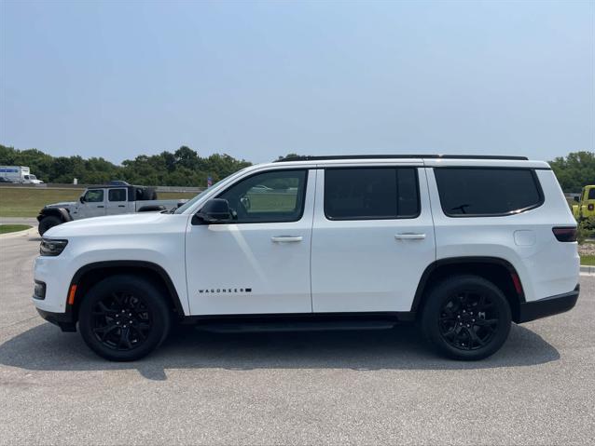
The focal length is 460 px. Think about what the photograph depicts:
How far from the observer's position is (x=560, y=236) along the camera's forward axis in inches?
175

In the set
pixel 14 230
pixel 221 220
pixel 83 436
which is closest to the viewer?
pixel 83 436

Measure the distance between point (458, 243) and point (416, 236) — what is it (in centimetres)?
41

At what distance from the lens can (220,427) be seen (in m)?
3.21

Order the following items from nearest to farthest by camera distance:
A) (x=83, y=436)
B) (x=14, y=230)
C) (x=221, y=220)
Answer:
(x=83, y=436), (x=221, y=220), (x=14, y=230)

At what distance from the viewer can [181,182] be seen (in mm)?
63837

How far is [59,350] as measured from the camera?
4794 millimetres

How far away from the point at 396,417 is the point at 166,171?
2900 inches

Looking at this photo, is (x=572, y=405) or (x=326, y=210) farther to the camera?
(x=326, y=210)

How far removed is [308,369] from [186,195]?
125 ft

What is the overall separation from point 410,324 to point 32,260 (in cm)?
968

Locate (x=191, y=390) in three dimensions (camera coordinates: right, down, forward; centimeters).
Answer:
(-89, 140, 381)

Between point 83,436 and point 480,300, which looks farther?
point 480,300

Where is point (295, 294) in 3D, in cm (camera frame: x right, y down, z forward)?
(-2, 69, 435)

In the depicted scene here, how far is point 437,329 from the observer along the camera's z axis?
4.41 metres

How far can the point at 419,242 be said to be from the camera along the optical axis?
14.3 feet

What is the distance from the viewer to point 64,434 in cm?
314

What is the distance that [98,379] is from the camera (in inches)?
160

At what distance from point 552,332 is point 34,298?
5684 mm

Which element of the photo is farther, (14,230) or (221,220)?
(14,230)

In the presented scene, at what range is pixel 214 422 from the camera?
3285 millimetres

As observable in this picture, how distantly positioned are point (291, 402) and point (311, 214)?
1716mm

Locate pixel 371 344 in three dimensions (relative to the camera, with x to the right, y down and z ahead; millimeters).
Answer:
(806, 1328, 4951)
